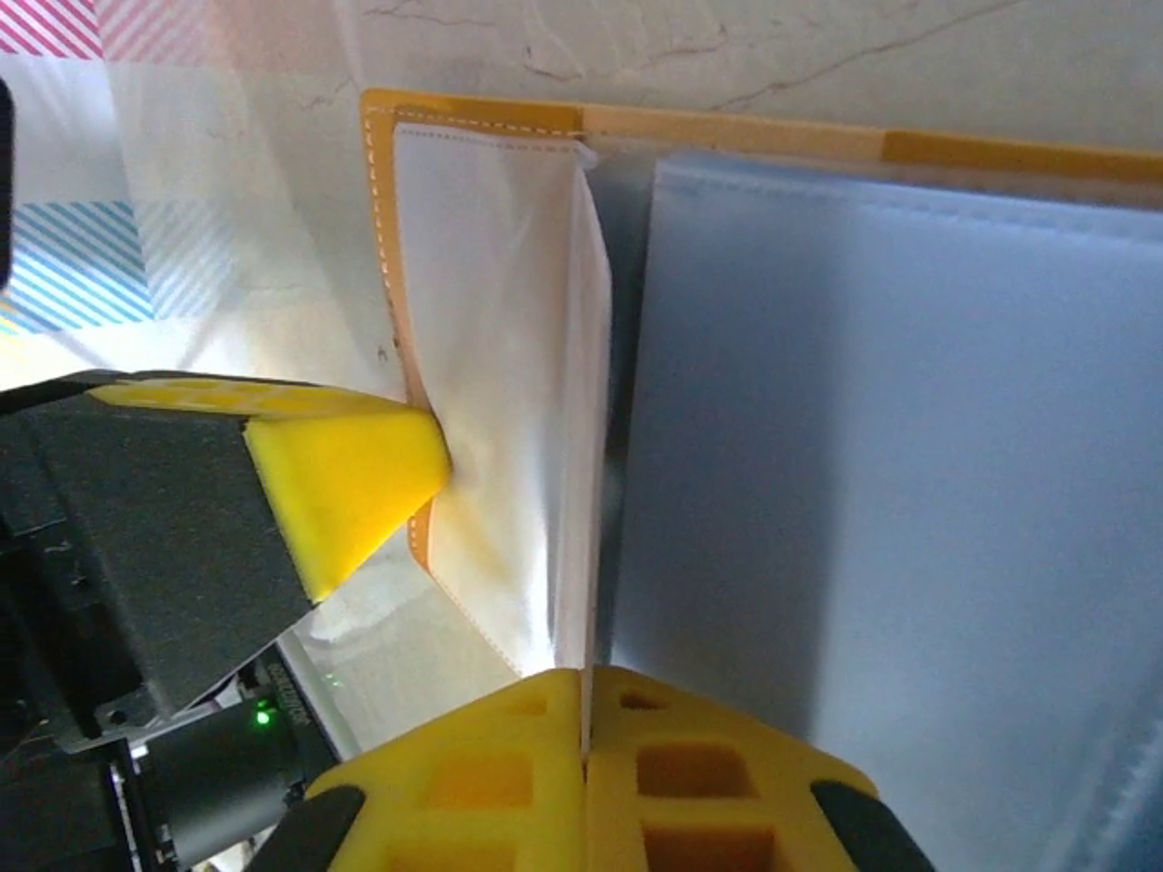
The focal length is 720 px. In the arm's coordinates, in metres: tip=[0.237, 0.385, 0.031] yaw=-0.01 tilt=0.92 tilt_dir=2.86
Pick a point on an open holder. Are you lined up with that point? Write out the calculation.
Open holder: pixel (764, 131)
Where the gripper would land if it went straight down: (671, 665)
Offset right in the picture ≈ 0.013 m
Offset up in the picture ≈ 0.069 m
Picture right, in the arm's axes = (cos(yaw), sin(yaw)) = (cos(-0.01), sin(-0.01)) = (1.000, -0.010)
Picture up, in the arm's axes = (-sin(yaw), cos(yaw)) = (0.010, 1.000)
Move = offset right * picture right + offset up * picture up = 0.013 * (1.000, -0.010) + 0.069 * (0.010, 1.000) = (0.014, 0.069) m
Goal = tip + move = (0.237, 0.385) + (0.014, 0.069) = (0.251, 0.454) m
Distance to move = sqrt(0.014^2 + 0.069^2) = 0.070 m
Lined up (within 0.02 m)? 0.070 >= 0.02, so no
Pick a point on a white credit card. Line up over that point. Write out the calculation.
White credit card: pixel (591, 364)
Where the gripper would land if it went straight down: (671, 665)
Offset right in the picture ≈ -0.009 m
Offset up in the picture ≈ 0.043 m
Picture right, in the arm's axes = (cos(yaw), sin(yaw)) = (cos(-0.01), sin(-0.01)) = (1.000, -0.010)
Picture up, in the arm's axes = (-sin(yaw), cos(yaw)) = (0.010, 1.000)
Move = offset right * picture right + offset up * picture up = -0.009 * (1.000, -0.010) + 0.043 * (0.010, 1.000) = (-0.009, 0.043) m
Goal = tip + move = (0.237, 0.385) + (-0.009, 0.043) = (0.228, 0.428) m
Distance to move = sqrt((-0.009)^2 + 0.043^2) = 0.044 m
Lined up to begin with (within 0.02 m)? 0.044 >= 0.02, so no
